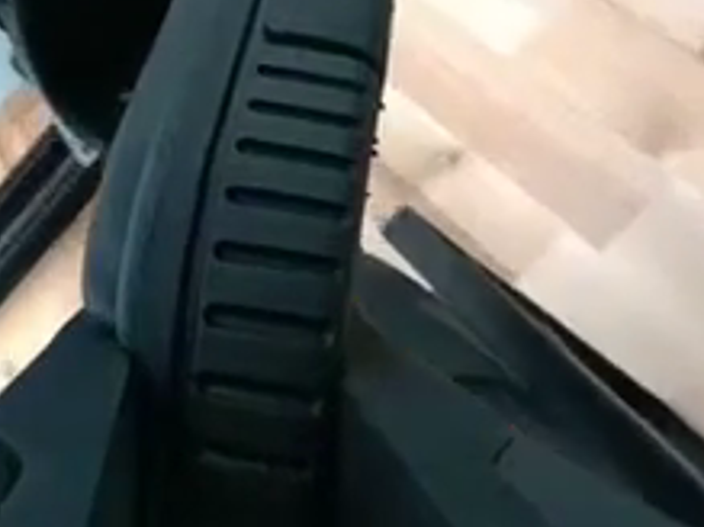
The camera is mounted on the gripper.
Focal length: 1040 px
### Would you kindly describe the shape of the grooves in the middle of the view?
Short, narrow slots with rounded ends.

### If you measured from the camera, would point x=81, y=242 or the spot at pixel x=239, y=425 be closer? Use a full sentence.
Comparing how far point x=81, y=242 and the spot at pixel x=239, y=425 are from the camera, the nearer is the spot at pixel x=239, y=425.

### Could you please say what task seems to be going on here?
It isn't clear, but the gripper seems to be holding or reaching towards a dark, ridged object.

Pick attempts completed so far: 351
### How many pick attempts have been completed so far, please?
351 pick attempts.

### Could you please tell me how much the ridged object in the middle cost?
Sorry, the photo can't show that.

### Give me the depth of point x=525, y=126. Use a full sentence.
The camera sees point x=525, y=126 at a depth of 20.0 inches.

